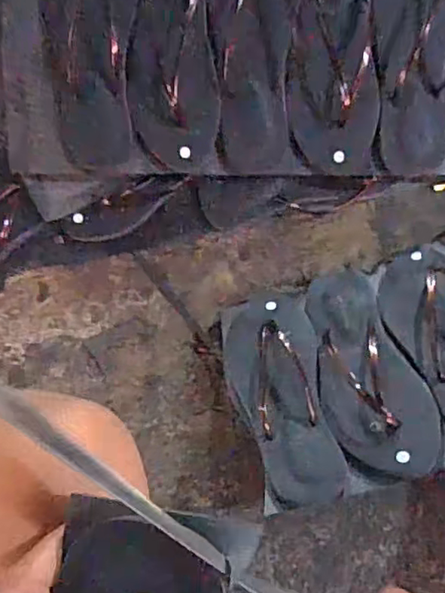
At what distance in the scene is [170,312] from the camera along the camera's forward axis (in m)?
0.736

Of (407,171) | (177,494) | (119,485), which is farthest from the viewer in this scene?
(407,171)

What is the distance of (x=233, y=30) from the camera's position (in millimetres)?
706

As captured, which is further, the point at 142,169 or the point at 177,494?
the point at 142,169

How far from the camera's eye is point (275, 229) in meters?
0.741

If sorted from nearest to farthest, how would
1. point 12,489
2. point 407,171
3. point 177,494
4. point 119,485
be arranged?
point 119,485 → point 12,489 → point 177,494 → point 407,171

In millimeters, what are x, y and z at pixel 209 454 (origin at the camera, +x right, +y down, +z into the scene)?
(-15, 185, 668)

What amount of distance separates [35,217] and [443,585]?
63.5 centimetres

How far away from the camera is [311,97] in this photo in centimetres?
71.5

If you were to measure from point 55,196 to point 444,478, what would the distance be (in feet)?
1.841

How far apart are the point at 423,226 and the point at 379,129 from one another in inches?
4.75

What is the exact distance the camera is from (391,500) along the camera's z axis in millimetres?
615

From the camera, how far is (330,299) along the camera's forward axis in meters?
0.686

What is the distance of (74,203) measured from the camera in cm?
75.3

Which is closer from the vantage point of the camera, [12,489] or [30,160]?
[12,489]

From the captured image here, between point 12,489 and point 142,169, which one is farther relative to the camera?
point 142,169

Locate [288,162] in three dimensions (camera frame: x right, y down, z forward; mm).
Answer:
(77, -152, 734)

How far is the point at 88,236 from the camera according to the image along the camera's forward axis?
758 millimetres

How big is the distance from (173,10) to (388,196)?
0.313 metres

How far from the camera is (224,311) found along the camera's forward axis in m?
0.721

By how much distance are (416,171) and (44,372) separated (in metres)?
0.503

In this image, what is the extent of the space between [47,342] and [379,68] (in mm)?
494

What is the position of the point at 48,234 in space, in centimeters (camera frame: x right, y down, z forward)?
(-21.7, -7.3, 76.1)
